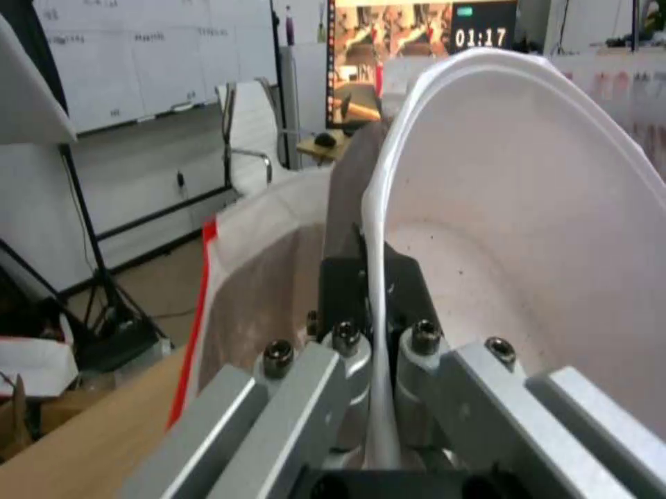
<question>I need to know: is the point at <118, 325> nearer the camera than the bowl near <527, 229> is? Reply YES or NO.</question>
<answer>NO</answer>
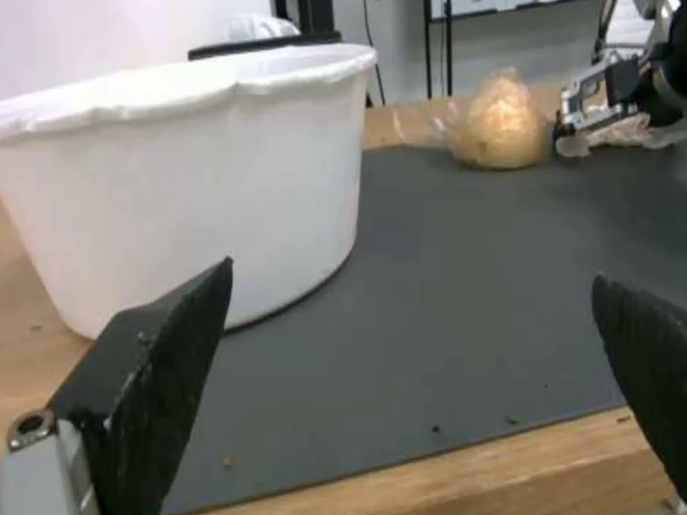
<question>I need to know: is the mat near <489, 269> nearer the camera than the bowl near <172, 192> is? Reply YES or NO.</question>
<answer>NO</answer>
